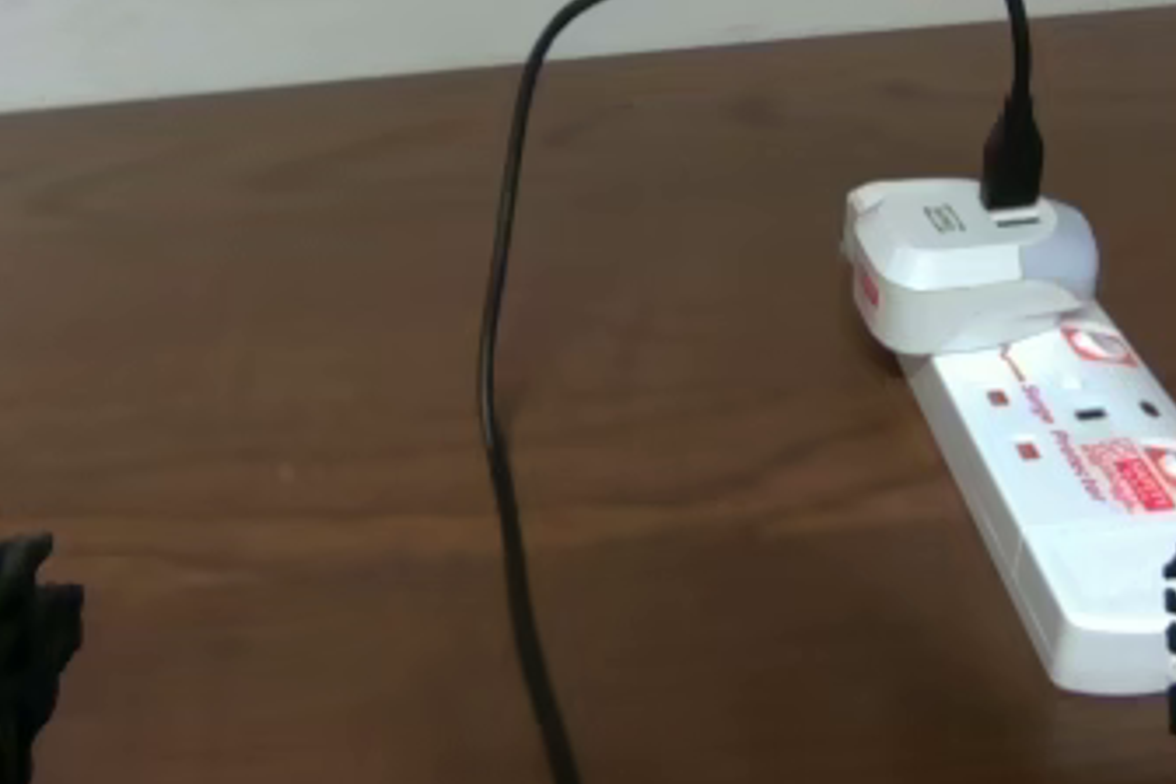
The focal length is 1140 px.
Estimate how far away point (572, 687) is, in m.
0.28
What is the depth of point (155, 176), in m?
0.55
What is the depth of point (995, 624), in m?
0.28
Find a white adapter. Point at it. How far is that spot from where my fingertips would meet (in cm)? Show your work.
Where the fingertips would meet: pixel (592, 646), depth ≈ 9.5 cm
White adapter: pixel (1090, 477), depth ≈ 28.8 cm
Ahead = object depth - fingertip depth = 28.8 - 9.5 = 19.3 cm
Right of the fingertips ≈ 12.6 cm
Down from the fingertips ≈ 2.8 cm
Straight-line distance = √(ahead² + right² + down²) = √(19.3² + 12.6² + 2.8²) = 23.2 cm
